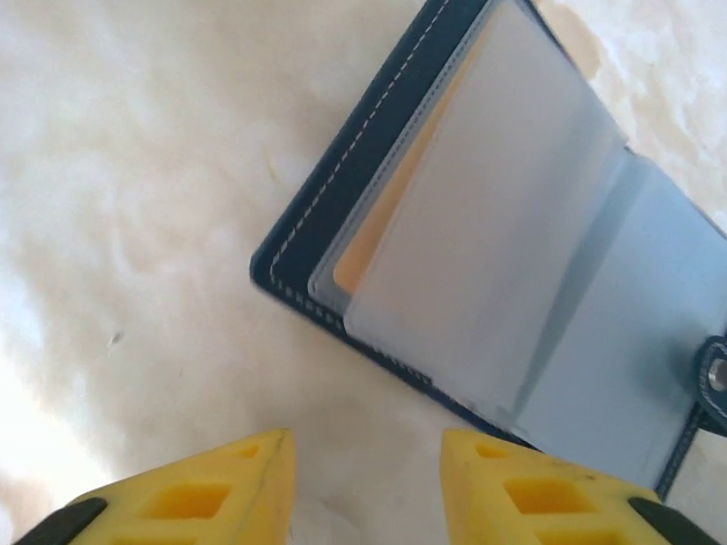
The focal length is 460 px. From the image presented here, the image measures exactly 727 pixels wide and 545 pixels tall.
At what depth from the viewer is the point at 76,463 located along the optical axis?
0.103 metres

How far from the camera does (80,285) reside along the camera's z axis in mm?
104

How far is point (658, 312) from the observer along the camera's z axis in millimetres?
147

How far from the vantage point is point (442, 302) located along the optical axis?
0.115m

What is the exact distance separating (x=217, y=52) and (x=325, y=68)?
0.092 feet

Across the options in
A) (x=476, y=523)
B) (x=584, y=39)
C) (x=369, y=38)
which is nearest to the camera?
(x=476, y=523)

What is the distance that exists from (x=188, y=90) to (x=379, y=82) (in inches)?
1.85

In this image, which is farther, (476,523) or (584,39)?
(584,39)

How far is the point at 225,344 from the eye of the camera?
0.372 ft

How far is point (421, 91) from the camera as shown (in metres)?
0.110

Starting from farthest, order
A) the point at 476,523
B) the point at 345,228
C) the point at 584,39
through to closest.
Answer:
the point at 584,39, the point at 345,228, the point at 476,523

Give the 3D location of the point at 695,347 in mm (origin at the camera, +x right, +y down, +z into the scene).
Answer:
(113, 26, 152)

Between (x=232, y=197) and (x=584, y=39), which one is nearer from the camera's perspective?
(x=232, y=197)

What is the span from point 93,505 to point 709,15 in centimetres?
23.4

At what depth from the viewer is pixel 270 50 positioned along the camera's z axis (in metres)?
0.118

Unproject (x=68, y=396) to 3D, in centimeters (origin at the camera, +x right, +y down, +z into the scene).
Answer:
(-6.7, 2.8, 10.3)

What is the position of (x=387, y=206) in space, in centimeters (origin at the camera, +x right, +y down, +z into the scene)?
(0.6, -1.6, 10.9)

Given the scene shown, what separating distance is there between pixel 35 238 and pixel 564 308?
13.9 centimetres

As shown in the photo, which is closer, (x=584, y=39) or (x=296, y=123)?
(x=296, y=123)

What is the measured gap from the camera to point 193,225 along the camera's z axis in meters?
0.112

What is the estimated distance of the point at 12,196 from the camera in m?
0.100

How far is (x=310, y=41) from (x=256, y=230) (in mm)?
53

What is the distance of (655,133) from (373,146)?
0.115m
